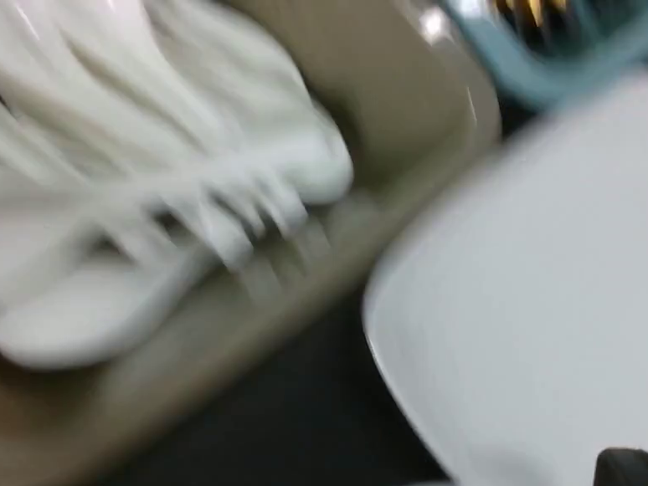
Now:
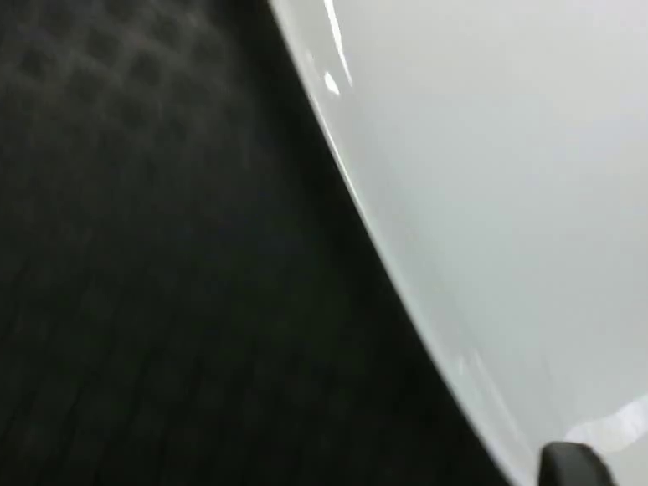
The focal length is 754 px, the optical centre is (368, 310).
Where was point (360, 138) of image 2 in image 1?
[481, 451]
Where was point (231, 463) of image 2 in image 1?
out of view
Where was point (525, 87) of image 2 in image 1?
[555, 382]
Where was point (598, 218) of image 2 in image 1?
[617, 436]
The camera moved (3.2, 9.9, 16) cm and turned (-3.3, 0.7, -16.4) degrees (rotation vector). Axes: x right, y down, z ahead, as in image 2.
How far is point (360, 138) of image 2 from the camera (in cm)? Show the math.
Same point in image 1: (481, 451)
Lens distortion: small
With the camera's turn undone = (481, 451) rotated by (3.3, -0.7, 16.4) degrees = (433, 431)
Disparity in y = 431 − 138 = 293 px
Pixels from centre = 431 − 310 = 121 px
Depth = (focal length × move down − pixels from centre × move ahead) ÷ disparity = (754 × 9.9 − 121 × 16) ÷ 293 = (7464.6 − 1936) ÷ 293 = 5528.6 ÷ 293 = 18.9 cm
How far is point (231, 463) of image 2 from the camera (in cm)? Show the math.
Same point in image 1: out of view, so can't triangulate
Depth by eye ≈ 19.1 cm
